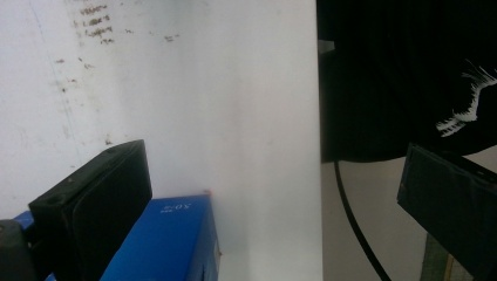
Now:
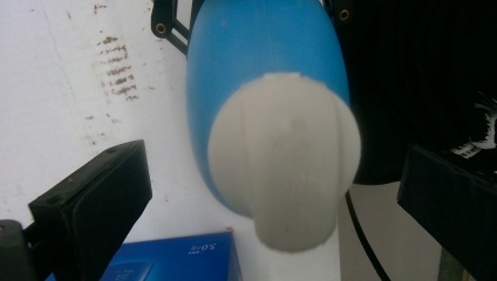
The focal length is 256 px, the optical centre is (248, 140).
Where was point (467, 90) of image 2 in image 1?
[454, 59]
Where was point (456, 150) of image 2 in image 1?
[442, 124]
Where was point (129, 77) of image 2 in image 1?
[105, 18]
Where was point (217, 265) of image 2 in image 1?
[190, 221]
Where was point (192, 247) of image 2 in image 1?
[165, 207]
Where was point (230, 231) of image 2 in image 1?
[207, 194]
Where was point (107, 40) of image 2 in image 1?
out of view
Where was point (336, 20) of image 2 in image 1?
moved
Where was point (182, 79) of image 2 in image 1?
[161, 22]
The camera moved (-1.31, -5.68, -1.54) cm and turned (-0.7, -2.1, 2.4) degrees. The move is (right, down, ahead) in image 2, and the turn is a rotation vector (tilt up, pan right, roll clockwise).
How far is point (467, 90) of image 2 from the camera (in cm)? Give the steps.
Match in image 1: (454, 59)
Lens distortion: small
With the camera's turn undone = (454, 59) rotated by (0.7, 2.1, -2.4) degrees = (467, 44)
Shift in y = 44 − 90 = -46 px
Pixels from centre = 44 − 140 = -96 px
Depth = (focal length × move down − pixels from centre × move ahead) ÷ shift = (256 × (-5.68) − (-96) × (-1.54)) ÷ (-46) = (-1454.08 − 147.84) ÷ (-46) = -1601.92 ÷ (-46) = 34.8 cm
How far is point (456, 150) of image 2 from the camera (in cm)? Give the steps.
Match in image 1: (442, 124)
Lens distortion: small
With the camera's turn undone = (442, 124) rotated by (0.7, 2.1, -2.4) degrees = (456, 112)
Shift in y = 112 − 150 = -38 px
Pixels from centre = 112 − 140 = -28 px
Depth = (focal length × move down − pixels from centre × move ahead) ÷ shift = (256 × (-5.68) − (-28) × (-1.54)) ÷ (-38) = (-1454.08 − 43.12) ÷ (-38) = -1497.2 ÷ (-38) = 39.4 cm
